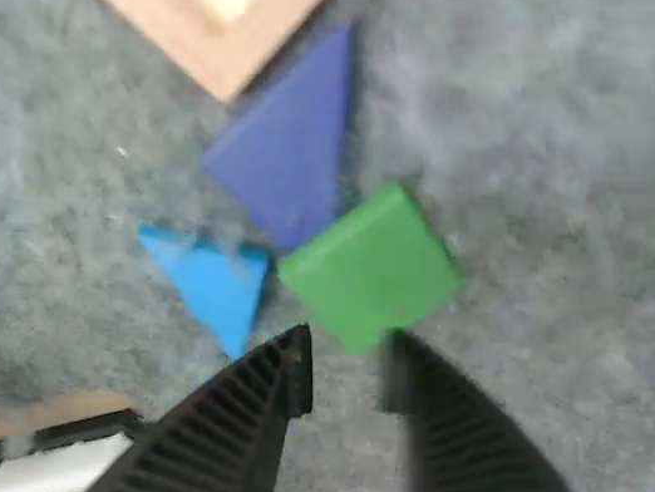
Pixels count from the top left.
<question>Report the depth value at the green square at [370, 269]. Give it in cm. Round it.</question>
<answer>14</answer>
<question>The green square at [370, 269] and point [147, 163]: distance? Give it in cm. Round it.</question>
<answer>6</answer>
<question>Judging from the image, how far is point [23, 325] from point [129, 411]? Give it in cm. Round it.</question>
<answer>4</answer>
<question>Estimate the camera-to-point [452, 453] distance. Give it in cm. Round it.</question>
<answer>9</answer>
